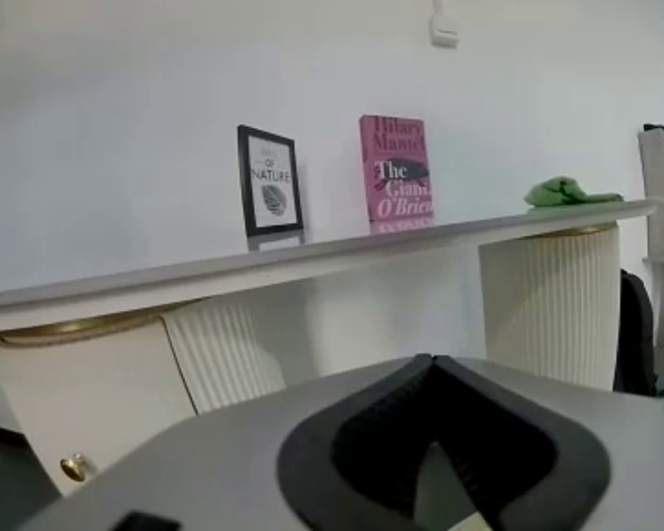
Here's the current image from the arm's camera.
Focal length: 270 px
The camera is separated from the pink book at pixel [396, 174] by 58 centimetres.
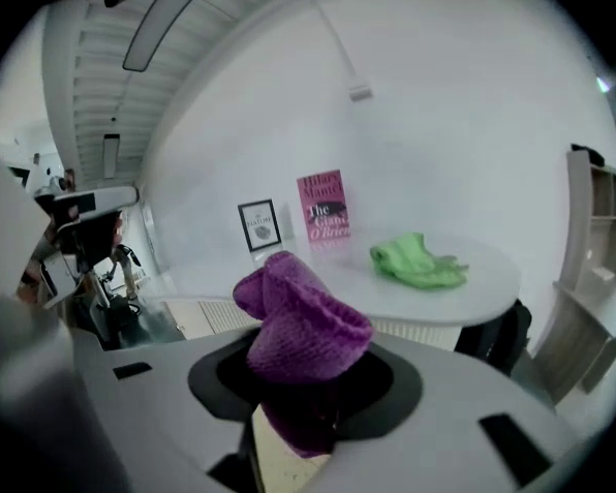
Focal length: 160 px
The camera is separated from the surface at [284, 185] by 72 centimetres.
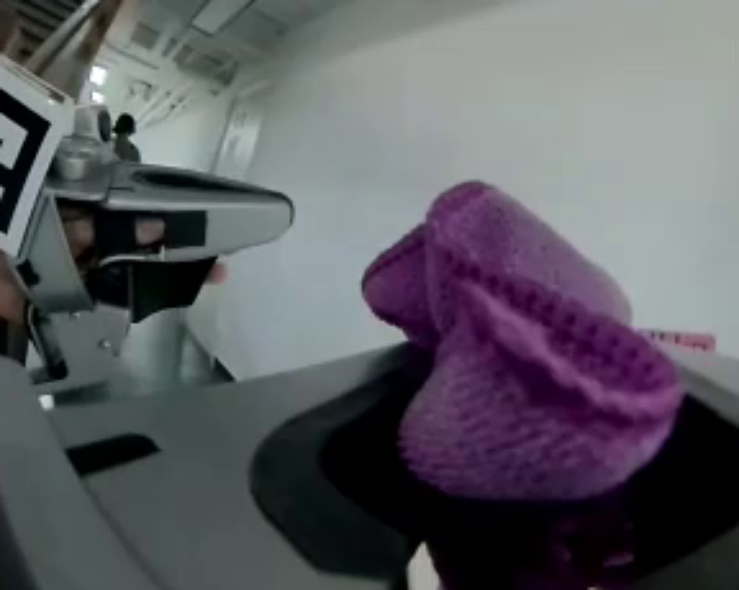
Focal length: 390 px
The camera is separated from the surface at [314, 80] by 227 centimetres.
